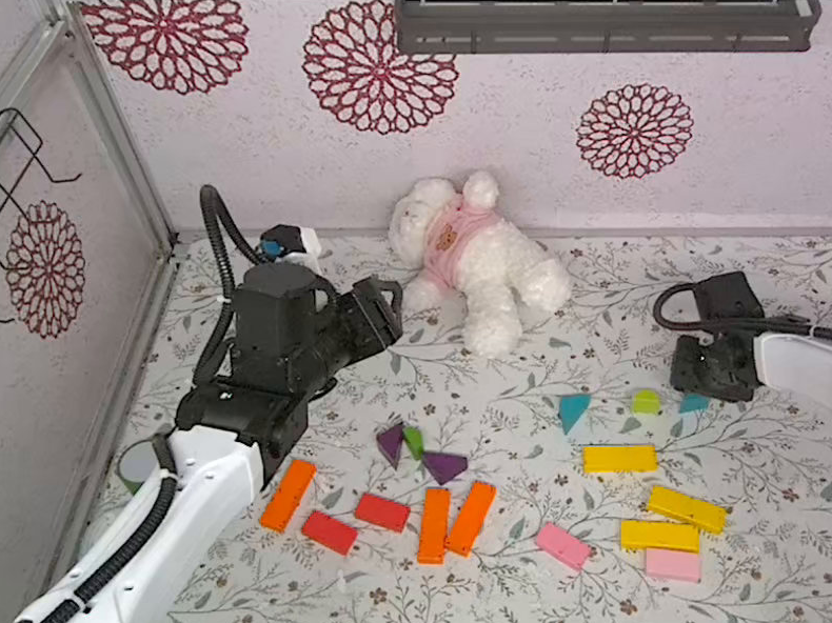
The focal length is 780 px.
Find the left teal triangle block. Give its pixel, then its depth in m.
(573, 405), 1.034 m
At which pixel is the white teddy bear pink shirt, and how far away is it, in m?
(456, 242), 1.112 m
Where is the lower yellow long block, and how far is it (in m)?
(633, 534), 0.921 m
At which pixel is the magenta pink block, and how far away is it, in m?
(555, 541), 0.913 m
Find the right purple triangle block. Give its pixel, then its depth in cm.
(442, 466), 96.8 cm
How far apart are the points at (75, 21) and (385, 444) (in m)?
0.65
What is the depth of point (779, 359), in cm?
73.6
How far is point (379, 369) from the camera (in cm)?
107.5
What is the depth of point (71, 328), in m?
1.03
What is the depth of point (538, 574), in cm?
89.7
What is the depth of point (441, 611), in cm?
87.0
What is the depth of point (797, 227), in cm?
127.3
